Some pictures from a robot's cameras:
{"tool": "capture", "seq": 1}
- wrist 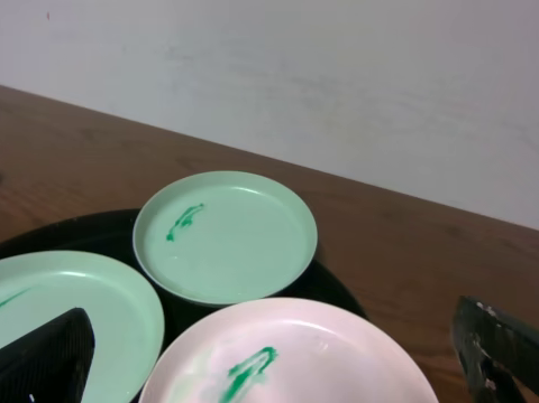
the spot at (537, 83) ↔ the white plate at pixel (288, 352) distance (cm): 47.6
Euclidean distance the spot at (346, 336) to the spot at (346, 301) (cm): 6.0
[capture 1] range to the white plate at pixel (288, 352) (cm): 28.1
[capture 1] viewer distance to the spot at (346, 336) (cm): 29.1
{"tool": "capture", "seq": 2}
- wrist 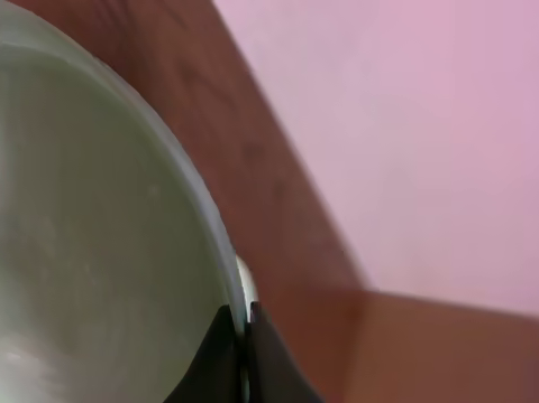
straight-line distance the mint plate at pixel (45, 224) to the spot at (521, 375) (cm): 79.5
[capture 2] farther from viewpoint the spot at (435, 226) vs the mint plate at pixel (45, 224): spot at (435, 226)
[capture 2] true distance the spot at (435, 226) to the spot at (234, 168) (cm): 35.1
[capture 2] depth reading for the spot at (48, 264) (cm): 13.2
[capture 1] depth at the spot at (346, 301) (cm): 34.8
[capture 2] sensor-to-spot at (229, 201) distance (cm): 47.7
